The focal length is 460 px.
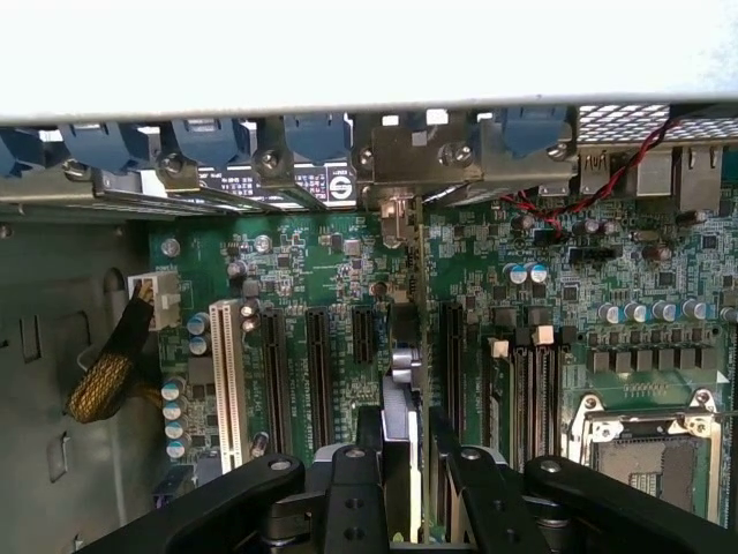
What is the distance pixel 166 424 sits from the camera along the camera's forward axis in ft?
0.687

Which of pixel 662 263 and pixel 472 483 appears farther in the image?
pixel 662 263

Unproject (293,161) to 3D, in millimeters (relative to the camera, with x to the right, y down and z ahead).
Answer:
(-16, -25, 95)

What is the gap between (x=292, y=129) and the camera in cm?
8.1

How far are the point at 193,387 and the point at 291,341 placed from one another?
0.166 feet

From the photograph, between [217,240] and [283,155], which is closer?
[283,155]

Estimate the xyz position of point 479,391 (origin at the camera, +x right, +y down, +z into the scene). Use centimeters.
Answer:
(5.3, 5.2, 21.5)

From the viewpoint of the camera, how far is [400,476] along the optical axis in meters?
0.116

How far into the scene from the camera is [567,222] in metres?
0.204

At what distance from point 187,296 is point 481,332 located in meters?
0.137

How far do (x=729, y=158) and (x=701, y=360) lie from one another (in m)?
0.093

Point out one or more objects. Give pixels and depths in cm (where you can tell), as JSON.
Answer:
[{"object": "gpu", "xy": [401, 394]}, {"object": "motherboard", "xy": [345, 277], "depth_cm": 20.8}]

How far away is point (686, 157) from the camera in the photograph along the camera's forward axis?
17.7 centimetres

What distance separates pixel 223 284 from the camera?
0.207m

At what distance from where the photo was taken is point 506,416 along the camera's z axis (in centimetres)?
21.5

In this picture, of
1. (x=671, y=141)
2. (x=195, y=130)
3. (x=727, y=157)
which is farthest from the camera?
(x=727, y=157)

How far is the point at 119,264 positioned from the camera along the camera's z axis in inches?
7.67

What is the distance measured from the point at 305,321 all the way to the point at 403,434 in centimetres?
10.0
